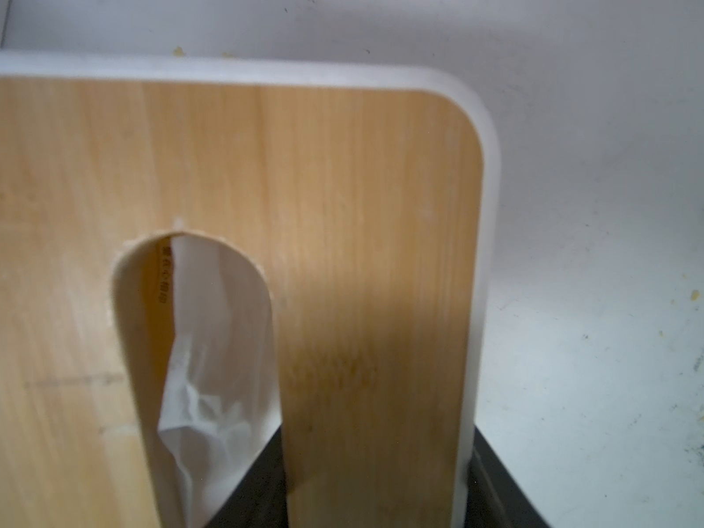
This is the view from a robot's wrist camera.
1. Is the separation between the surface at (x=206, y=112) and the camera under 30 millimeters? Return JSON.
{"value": false}
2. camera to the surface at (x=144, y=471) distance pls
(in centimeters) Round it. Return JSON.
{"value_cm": 8}
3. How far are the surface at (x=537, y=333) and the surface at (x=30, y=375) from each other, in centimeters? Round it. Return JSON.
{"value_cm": 21}
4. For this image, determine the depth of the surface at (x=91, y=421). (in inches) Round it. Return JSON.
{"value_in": 3}
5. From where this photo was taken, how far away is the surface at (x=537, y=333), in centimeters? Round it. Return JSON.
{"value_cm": 17}
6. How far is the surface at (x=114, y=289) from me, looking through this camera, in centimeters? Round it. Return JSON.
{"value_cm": 7}
